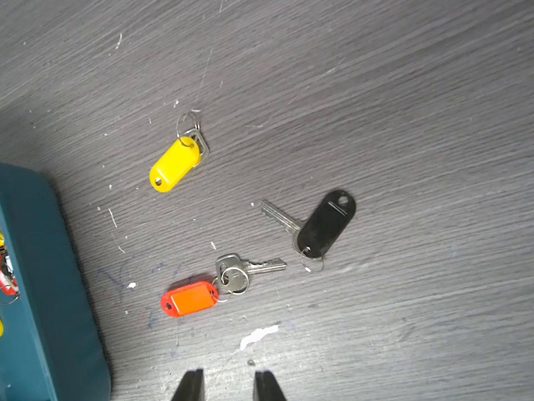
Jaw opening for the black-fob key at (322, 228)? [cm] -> Around 2.2 centimeters across.
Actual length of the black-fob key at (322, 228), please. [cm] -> About 5.0 centimeters.
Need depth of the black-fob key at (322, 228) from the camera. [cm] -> 20.2 centimeters from the camera.
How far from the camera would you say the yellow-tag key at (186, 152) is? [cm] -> The depth is 22.3 centimeters.
